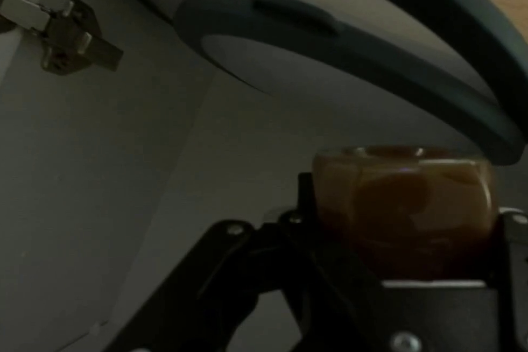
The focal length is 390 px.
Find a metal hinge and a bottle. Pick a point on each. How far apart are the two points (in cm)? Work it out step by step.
Metal hinge: pixel (75, 40), depth: about 24.5 cm
Bottle: pixel (420, 196), depth: about 11.9 cm
Offset across the image: about 19.7 cm
Depth offset = 24.5 - 11.9 = 12.6 cm
Total distance = sqrt(offset across the image^2 + depth offset^2) = sqrt(19.7^2 + 12.6^2) = 23.4 cm
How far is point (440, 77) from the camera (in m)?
0.197
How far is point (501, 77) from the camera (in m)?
0.190
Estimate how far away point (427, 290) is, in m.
0.095
